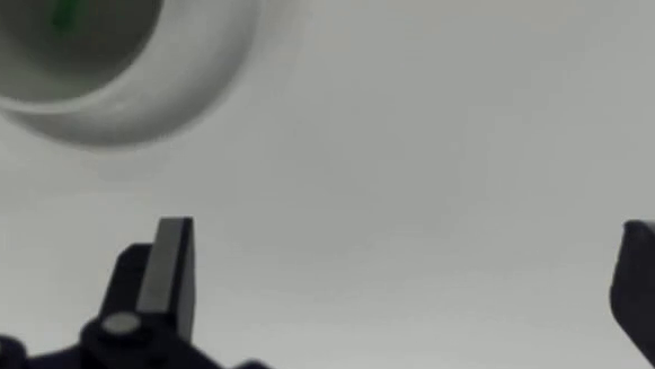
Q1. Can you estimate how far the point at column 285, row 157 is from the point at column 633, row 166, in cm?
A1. approx. 15.9 centimeters

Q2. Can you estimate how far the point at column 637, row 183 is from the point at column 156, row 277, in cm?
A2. approx. 29.7 centimeters

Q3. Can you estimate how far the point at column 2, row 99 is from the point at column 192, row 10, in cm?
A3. approx. 12.6 centimeters

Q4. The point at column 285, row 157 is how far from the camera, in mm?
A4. approx. 359 millimeters

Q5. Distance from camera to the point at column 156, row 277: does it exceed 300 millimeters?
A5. nope

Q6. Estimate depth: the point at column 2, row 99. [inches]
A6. approx. 9.1 inches

